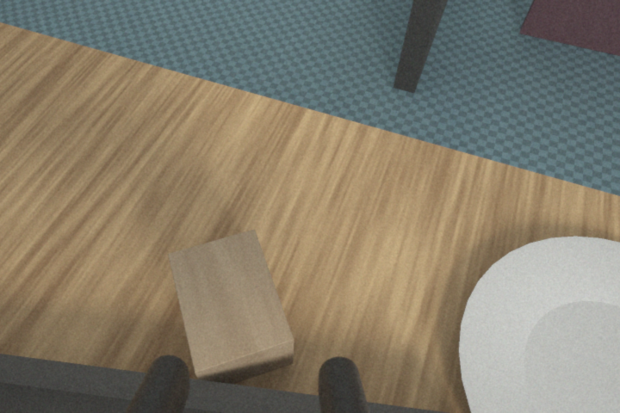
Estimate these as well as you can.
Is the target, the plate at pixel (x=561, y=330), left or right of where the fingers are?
Right for the plate at pixel (x=561, y=330).
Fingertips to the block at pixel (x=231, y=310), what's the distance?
That's about 7.5 cm.
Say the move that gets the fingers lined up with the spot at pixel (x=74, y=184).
12.8 cm left and 3.6 cm up.
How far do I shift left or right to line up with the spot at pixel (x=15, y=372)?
Roughly 11.2 cm left for the spot at pixel (x=15, y=372).
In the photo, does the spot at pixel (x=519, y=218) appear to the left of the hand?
No.
